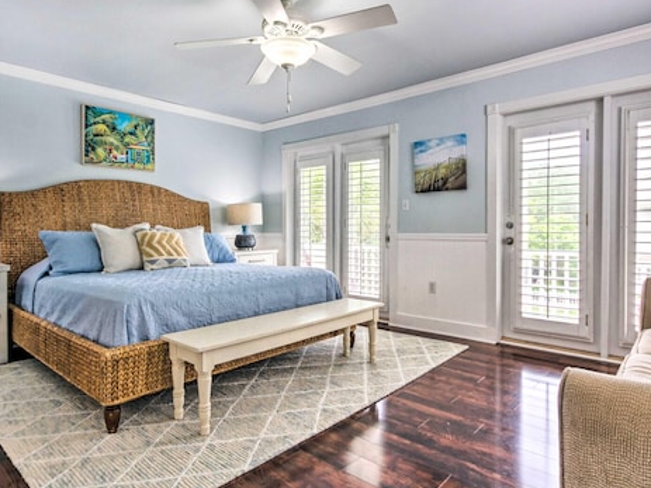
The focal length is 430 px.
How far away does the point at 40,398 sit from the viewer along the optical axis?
259cm

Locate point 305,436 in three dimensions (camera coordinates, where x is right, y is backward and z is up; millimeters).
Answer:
(-101, -2180, -960)

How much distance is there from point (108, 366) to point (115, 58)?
256 centimetres

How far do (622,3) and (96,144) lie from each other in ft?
14.3

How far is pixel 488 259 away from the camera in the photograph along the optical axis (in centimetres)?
391

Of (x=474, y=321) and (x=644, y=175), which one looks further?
(x=474, y=321)

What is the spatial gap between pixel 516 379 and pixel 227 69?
11.0 feet

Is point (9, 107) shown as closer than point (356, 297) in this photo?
Yes

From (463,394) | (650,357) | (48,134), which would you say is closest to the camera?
(650,357)

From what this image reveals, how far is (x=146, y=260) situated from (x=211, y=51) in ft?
5.80

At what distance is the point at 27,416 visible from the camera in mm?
2346

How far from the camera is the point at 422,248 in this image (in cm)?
434

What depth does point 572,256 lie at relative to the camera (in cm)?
357

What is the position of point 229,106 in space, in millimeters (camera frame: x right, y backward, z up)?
(-1092, -4873, 1570)

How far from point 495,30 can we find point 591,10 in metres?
0.57

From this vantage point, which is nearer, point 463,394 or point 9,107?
point 463,394

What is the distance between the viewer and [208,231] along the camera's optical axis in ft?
16.7

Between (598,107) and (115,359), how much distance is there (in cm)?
381

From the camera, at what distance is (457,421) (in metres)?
2.36

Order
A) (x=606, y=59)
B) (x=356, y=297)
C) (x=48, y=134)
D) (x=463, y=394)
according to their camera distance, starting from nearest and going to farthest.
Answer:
(x=463, y=394) < (x=606, y=59) < (x=48, y=134) < (x=356, y=297)

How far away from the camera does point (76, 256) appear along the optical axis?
3.46 metres

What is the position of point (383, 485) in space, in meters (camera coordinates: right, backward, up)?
(0.23, -1.78, -0.98)

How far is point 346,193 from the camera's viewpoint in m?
5.07
